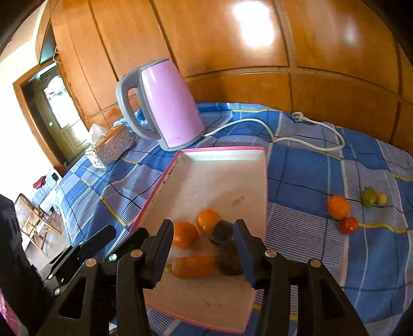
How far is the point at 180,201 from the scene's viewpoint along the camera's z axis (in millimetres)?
280

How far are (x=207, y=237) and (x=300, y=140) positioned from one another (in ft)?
0.87

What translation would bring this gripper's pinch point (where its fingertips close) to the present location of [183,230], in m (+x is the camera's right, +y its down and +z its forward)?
(-0.027, 0.028, 0.068)

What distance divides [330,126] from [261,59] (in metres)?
0.26

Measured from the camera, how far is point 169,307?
151 mm

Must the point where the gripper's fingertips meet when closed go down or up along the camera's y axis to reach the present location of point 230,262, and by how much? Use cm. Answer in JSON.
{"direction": "down", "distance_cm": 5.0}

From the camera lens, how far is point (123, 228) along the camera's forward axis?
0.26 metres

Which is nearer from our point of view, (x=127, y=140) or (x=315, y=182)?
(x=315, y=182)

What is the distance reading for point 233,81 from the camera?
41.9 centimetres

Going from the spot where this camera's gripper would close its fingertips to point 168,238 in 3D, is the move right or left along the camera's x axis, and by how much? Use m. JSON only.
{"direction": "left", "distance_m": 0.024}

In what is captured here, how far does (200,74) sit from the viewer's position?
449 millimetres

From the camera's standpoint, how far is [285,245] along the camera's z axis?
0.585ft

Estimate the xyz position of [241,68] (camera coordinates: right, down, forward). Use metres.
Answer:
(0.115, -0.333, 0.377)

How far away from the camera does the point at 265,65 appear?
335mm

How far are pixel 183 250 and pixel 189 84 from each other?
53.1 centimetres

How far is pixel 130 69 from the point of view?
0.54 m

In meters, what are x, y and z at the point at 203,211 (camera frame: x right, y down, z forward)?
(0.001, 0.042, 0.216)

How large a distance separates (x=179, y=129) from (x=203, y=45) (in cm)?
29.7

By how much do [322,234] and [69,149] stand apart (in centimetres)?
433.5

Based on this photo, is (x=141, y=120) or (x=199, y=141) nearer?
(x=199, y=141)

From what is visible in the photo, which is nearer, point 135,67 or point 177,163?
point 177,163

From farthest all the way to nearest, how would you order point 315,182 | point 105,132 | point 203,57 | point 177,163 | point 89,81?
1. point 89,81
2. point 105,132
3. point 203,57
4. point 177,163
5. point 315,182

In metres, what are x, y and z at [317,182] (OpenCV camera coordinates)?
(0.205, 0.003, 0.231)

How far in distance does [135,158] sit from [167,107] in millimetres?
216

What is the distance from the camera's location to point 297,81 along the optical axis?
32.2 centimetres

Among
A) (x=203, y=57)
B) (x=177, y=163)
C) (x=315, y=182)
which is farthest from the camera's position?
(x=203, y=57)

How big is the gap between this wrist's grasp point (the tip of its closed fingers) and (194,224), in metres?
0.11
